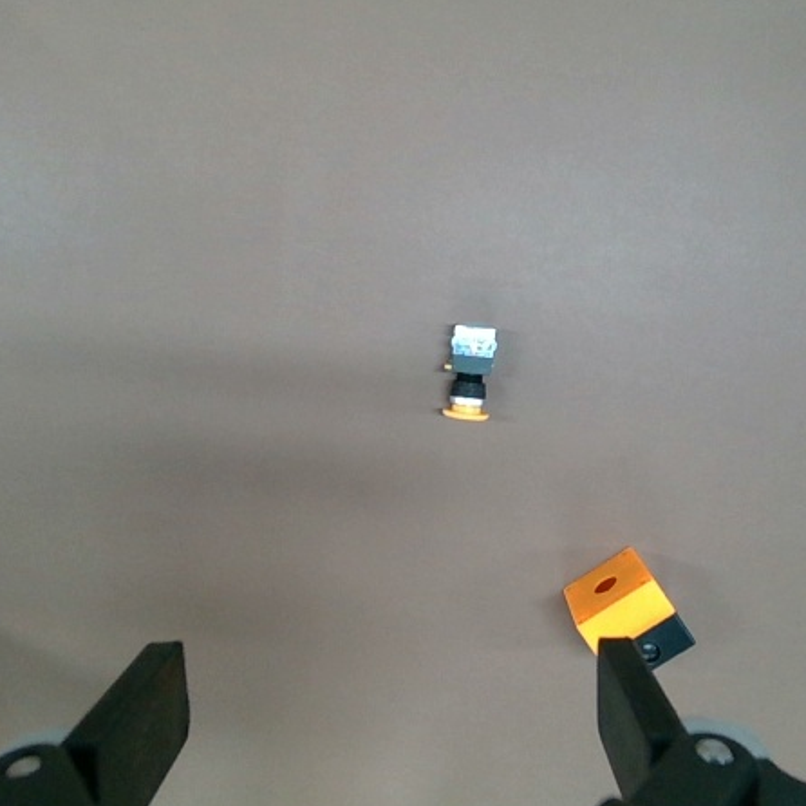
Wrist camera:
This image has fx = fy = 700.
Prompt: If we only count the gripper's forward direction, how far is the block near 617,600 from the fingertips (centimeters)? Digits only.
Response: 36.6

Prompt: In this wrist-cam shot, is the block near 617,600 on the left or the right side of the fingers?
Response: right

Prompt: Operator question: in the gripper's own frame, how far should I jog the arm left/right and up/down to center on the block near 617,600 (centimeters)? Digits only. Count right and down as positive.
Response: 15.4, 14.3

